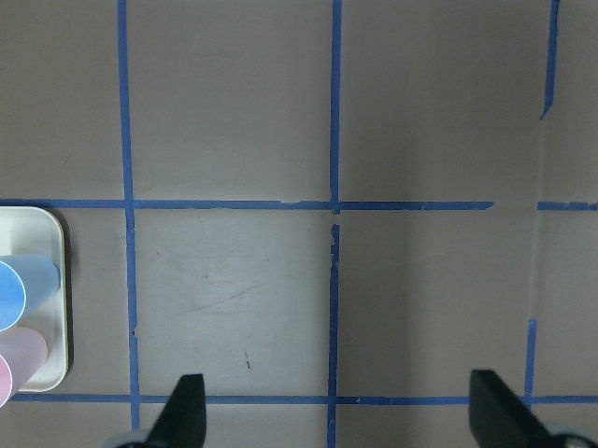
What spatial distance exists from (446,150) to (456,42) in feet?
0.396

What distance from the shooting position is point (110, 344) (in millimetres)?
522

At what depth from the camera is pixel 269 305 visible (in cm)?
51.8

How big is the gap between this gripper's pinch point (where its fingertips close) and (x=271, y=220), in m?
0.356

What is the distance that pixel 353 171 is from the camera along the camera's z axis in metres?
0.501

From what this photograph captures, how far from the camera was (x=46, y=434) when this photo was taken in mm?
534

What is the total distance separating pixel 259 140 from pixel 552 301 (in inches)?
15.68

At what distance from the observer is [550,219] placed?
508mm

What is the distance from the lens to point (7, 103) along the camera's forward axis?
1.610 feet

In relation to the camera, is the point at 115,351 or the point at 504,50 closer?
the point at 504,50

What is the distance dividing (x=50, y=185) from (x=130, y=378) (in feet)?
0.815

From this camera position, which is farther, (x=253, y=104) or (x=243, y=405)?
(x=243, y=405)

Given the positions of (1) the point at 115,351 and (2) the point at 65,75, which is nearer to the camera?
(2) the point at 65,75

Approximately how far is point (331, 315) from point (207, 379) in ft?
0.555

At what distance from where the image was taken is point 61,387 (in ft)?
1.729

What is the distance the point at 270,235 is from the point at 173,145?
0.500ft

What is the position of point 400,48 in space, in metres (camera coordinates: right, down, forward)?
(0.111, -0.200, 0.487)

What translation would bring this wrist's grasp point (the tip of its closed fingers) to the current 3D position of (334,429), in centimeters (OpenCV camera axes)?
(2.7, 19.5, 37.4)

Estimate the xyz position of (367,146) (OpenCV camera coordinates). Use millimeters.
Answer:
(76, -92, 498)

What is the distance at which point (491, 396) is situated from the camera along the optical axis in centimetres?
12.8

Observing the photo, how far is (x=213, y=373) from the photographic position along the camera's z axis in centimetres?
52.7

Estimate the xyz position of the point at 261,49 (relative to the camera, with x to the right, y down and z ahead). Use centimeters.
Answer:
(-4.5, -19.9, 48.6)

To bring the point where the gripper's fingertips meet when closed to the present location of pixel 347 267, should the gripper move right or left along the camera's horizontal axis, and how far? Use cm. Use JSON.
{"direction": "right", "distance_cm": 4.1}

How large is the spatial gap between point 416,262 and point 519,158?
0.169 m

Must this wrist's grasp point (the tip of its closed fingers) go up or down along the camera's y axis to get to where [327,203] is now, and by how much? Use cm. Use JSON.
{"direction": "up", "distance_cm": 8.4}
